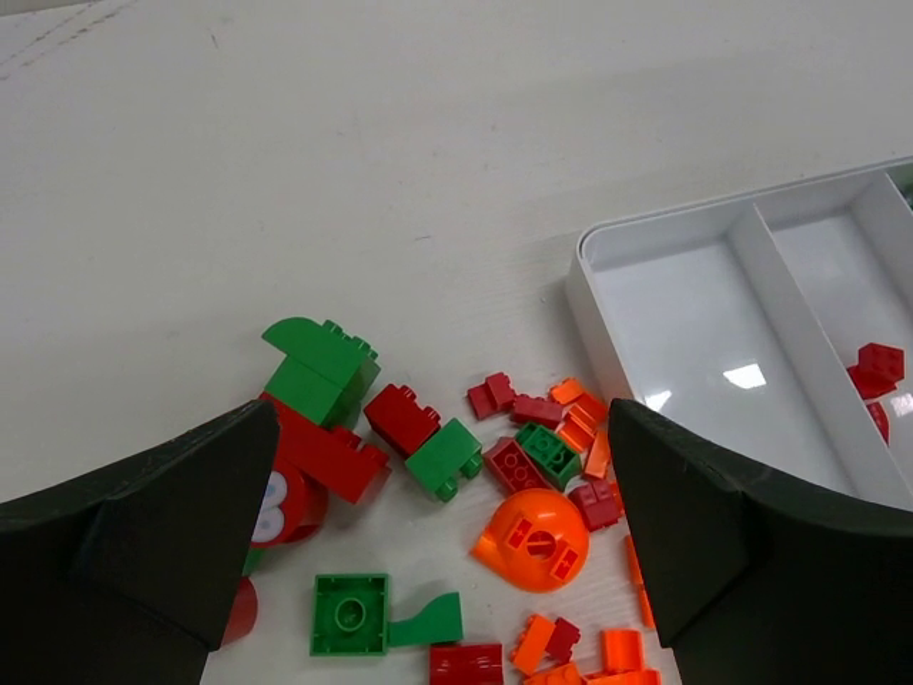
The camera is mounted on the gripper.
Prompt: Cropping in from just one edge, from which edge, bottom or top, would the green lego seen at 350,602 survive longer than the green brick seen at 451,450?
(A) bottom
(B) top
Response: (B)

Prompt: Could a small rightward step, from the camera's view, help line the gripper up with the green lego seen at 350,602?
(A) no
(B) yes
Response: (A)

